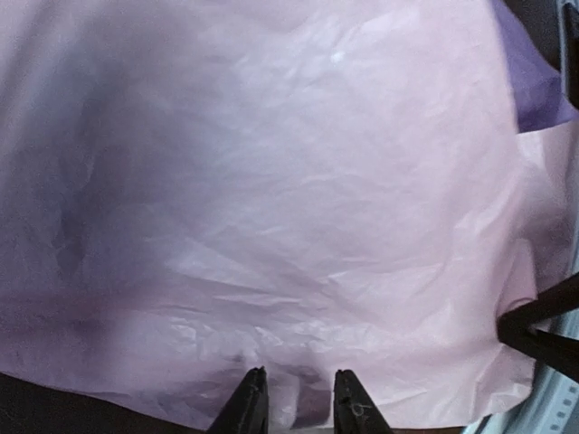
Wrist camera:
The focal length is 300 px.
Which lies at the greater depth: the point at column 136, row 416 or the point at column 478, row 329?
point at column 478, row 329

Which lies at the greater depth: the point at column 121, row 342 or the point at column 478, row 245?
point at column 478, row 245

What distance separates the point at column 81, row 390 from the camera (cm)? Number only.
10.7

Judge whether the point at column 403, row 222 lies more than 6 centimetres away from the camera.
Yes

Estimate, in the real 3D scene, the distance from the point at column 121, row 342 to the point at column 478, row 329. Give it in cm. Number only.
17.9

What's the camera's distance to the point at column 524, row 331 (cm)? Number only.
12.5

